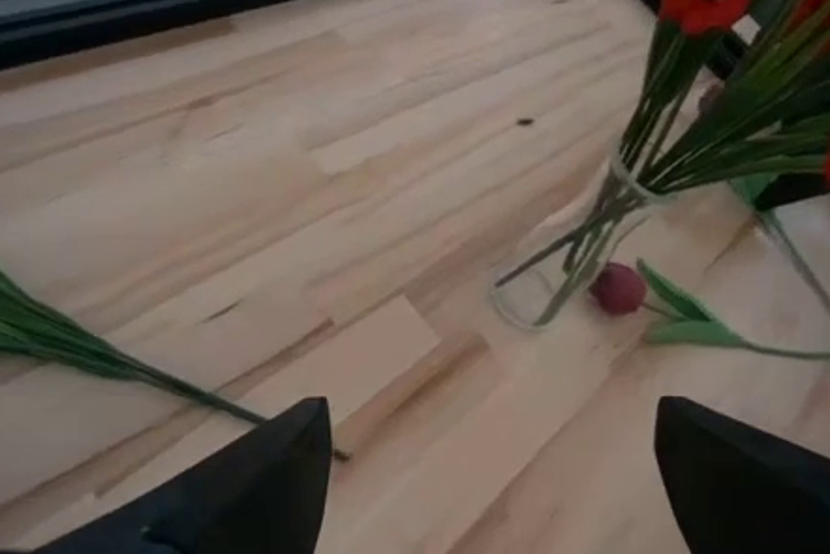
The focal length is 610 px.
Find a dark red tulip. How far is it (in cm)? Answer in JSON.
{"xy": [620, 288], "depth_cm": 45.1}
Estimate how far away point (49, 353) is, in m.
0.301
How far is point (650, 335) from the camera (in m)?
0.473
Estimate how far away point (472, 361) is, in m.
0.401
